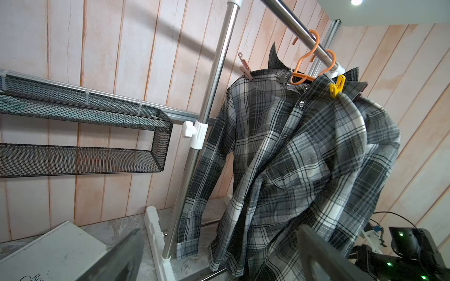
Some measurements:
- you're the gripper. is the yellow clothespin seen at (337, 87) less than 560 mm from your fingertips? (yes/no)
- Yes
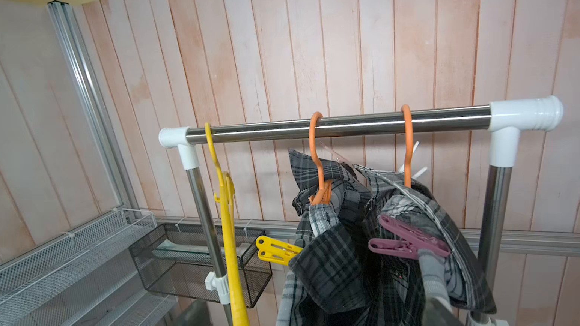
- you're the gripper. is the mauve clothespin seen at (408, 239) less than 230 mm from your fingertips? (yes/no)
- Yes
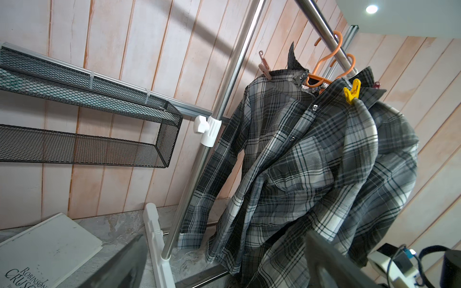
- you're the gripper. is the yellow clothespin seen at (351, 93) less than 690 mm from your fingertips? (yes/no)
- Yes
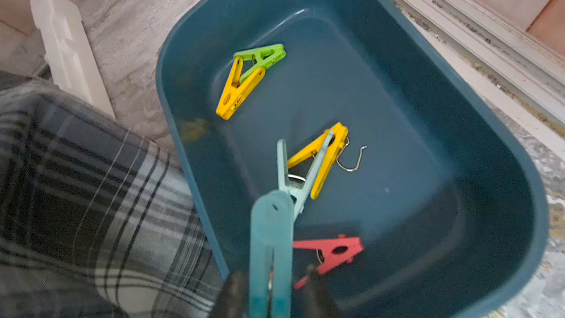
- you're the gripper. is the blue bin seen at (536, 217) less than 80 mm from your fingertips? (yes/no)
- No
